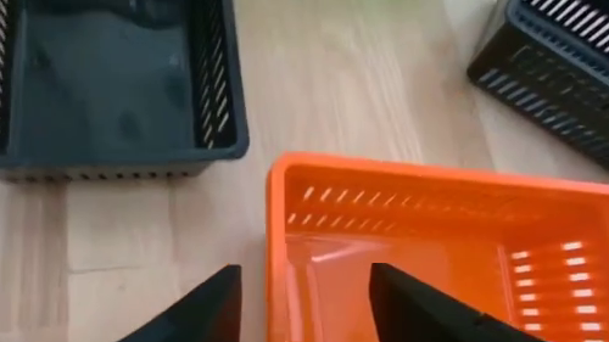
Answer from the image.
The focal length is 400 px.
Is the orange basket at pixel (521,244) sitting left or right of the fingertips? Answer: right
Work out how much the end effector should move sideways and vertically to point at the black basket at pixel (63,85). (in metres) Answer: 0.105 left and 0.046 up
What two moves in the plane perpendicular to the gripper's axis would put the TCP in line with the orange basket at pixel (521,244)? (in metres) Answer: 0.120 right and 0.030 down
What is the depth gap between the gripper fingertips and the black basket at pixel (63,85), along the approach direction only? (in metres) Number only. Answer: 0.097
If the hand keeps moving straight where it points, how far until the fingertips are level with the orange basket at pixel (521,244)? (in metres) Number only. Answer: 0.088
